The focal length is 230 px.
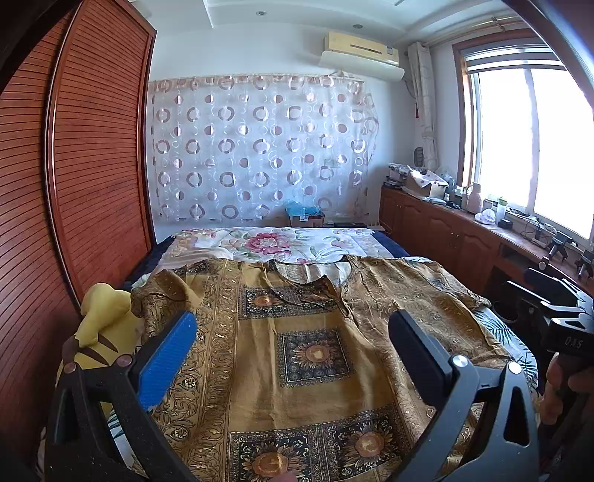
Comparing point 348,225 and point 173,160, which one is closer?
point 173,160

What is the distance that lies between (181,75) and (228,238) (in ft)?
5.565

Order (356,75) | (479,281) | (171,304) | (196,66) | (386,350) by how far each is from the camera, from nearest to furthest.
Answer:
(386,350), (171,304), (479,281), (196,66), (356,75)

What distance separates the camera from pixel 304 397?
0.228 m

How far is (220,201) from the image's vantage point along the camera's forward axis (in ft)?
6.772

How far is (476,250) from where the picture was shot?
3.651 ft

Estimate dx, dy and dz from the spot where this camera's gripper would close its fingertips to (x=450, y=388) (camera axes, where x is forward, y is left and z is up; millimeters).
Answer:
(-80, -52, -10)

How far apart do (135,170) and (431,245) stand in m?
2.052

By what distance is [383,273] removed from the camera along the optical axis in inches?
19.36

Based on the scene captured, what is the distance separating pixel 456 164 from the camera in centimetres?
156.4

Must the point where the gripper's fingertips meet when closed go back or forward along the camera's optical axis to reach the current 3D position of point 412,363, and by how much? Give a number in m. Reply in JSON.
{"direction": "back", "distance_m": 0.055}

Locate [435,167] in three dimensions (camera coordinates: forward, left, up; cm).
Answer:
(182.5, -141.9, 80.2)

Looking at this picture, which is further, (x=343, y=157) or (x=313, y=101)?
(x=343, y=157)

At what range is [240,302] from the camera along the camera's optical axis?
0.389 meters

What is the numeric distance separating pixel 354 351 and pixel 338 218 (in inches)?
82.59

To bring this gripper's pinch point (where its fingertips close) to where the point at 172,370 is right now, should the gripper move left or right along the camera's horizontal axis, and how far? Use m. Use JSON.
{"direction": "left", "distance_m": 0.049}

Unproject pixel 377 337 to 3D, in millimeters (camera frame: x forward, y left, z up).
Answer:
(306, -128, -130)

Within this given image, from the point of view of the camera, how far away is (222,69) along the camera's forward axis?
1557mm

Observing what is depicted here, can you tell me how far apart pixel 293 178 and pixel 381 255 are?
119.5 centimetres

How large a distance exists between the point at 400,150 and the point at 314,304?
2.326 meters

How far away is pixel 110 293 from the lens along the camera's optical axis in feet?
1.437

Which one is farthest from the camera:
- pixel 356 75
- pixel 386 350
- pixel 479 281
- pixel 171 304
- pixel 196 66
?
pixel 356 75

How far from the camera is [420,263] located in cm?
53.1

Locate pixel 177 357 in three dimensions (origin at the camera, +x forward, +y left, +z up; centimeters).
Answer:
(8.3, 4.9, -4.7)

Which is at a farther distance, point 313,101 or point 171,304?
point 313,101

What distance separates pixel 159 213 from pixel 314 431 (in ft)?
7.616

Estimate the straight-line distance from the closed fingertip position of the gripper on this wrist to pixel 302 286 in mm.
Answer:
317
